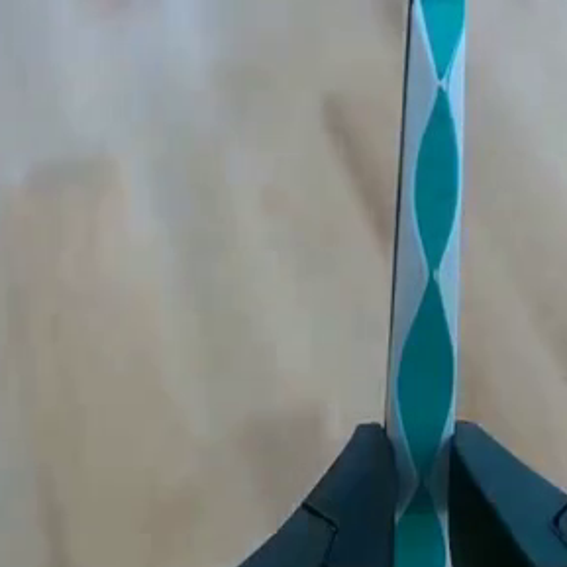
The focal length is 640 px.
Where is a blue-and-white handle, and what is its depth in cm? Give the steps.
Pixel: (430, 189)
Endpoints: (391, 338), (457, 341)
Size in pixels = √((457 − 391)² + (341 − 338)²) = 66 px
True size ≈ 1.0 cm
Distance = focal length × true size / size in pixels = 640 × 1.0 / 66 = 9.7 cm
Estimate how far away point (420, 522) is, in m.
0.100
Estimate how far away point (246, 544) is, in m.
0.191
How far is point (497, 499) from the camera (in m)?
0.076
